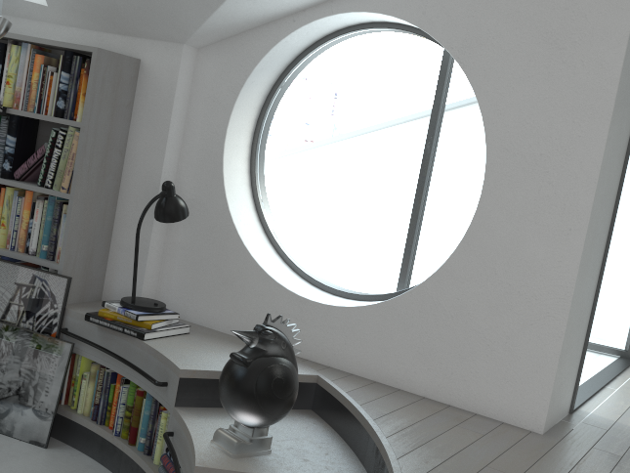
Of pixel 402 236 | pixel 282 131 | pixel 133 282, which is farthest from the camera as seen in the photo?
pixel 282 131

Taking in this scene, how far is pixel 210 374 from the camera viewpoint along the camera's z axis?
12.8 ft

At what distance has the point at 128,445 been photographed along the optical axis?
13.9 feet

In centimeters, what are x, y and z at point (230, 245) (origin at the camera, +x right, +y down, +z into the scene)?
(-45, 5, 466)

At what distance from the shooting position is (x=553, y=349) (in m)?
3.82

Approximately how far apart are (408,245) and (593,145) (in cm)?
1823

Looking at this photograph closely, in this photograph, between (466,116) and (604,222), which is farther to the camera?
(466,116)

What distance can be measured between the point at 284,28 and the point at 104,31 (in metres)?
1.09

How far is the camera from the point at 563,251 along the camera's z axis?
12.5 ft

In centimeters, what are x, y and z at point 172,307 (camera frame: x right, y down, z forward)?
(-79, 39, 485)

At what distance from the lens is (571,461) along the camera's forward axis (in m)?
3.53

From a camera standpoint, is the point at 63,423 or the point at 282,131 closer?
the point at 63,423

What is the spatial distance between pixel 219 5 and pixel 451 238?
123 feet

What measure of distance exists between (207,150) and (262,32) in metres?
0.69

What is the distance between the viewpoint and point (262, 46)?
15.0 ft

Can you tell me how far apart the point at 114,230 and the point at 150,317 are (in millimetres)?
773

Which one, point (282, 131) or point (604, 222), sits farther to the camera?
point (282, 131)

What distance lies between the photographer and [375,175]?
24659 mm

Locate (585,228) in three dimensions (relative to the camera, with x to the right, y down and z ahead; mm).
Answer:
(1183, -36, 3750)

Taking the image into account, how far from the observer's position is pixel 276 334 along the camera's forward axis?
11.3 ft

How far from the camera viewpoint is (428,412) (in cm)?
386

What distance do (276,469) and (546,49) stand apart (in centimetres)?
215

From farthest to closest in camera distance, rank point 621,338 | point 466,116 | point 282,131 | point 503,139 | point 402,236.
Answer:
point 466,116, point 282,131, point 621,338, point 402,236, point 503,139
